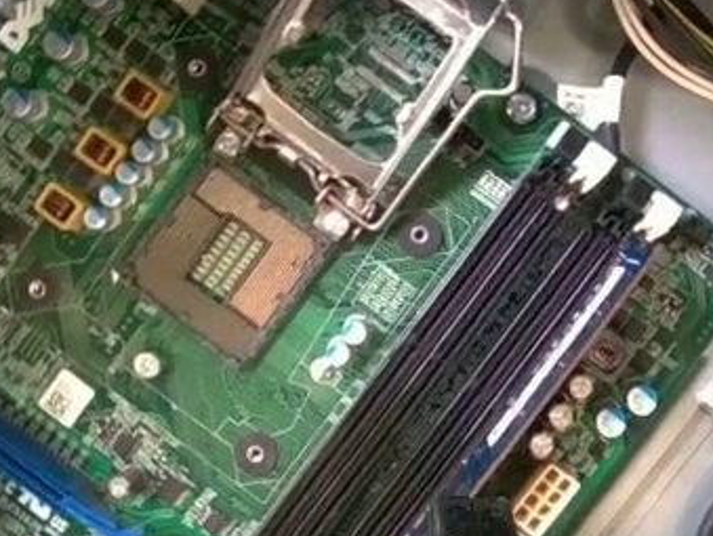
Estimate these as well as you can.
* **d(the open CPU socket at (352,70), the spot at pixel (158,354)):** 9.4 centimeters
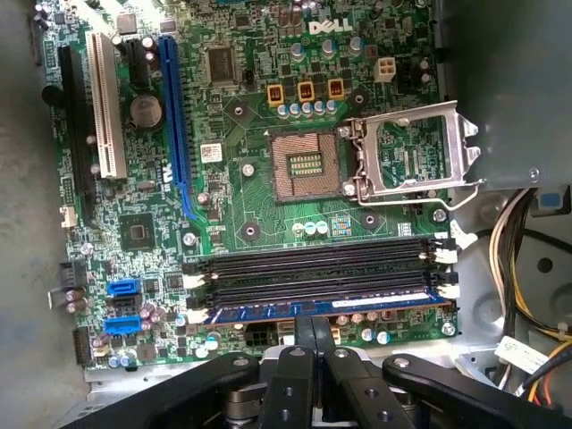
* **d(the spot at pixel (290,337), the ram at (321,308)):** 2.9 centimeters
